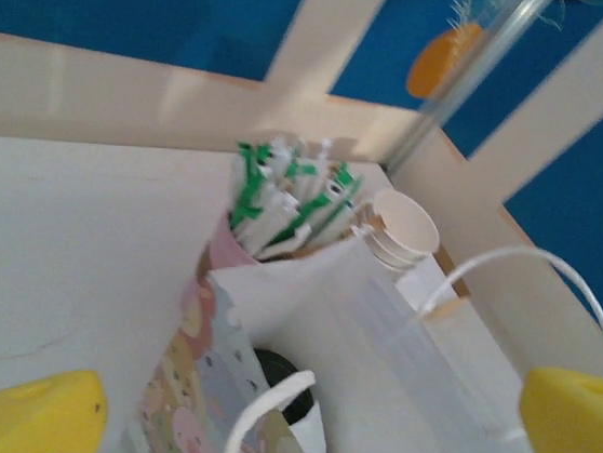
Q: camera to the surface at column 503, row 221 longer than camera to the surface at column 479, row 425? Yes or no?
A: Yes
Q: camera to the surface at column 445, row 335 longer than camera to the surface at column 104, row 278? Yes or no?
A: Yes
Q: camera to the surface at column 495, row 16 longer than camera to the surface at column 130, row 363? Yes or no?
A: Yes
Q: please estimate depth for the surface at column 546, row 25
I need it in inches.
A: 27.9 inches
